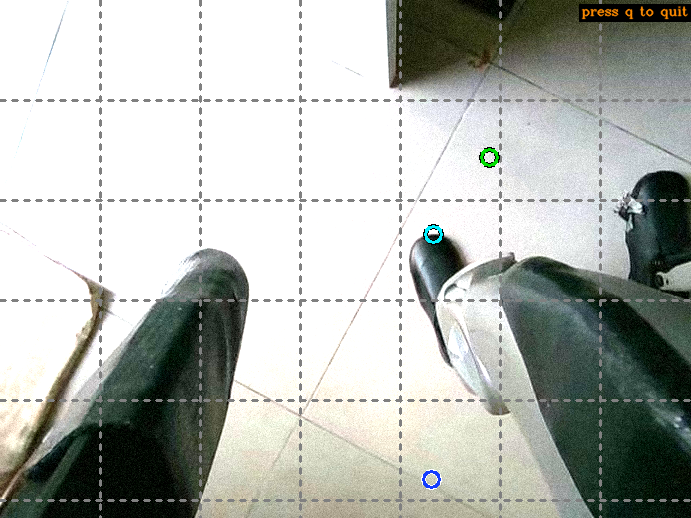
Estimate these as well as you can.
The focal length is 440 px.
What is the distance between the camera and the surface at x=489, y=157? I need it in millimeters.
I'd estimate 609 millimeters.

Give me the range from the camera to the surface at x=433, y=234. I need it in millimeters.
Around 631 millimeters.

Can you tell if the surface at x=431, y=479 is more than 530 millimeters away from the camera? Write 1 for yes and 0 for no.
1

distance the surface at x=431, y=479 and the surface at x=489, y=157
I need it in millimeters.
About 495 millimeters.

